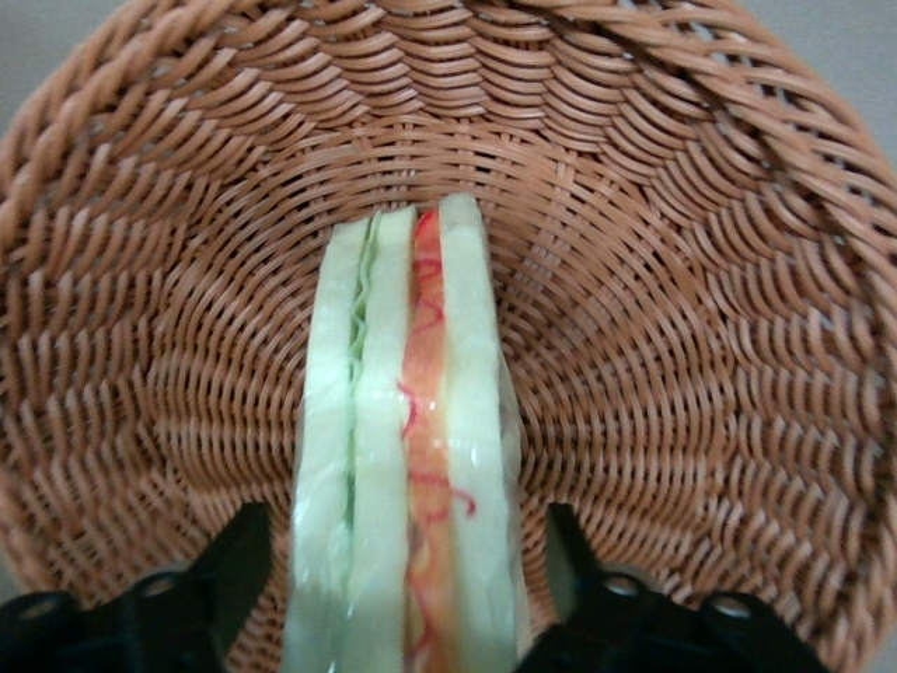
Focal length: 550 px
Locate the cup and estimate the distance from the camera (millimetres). No cup in view.
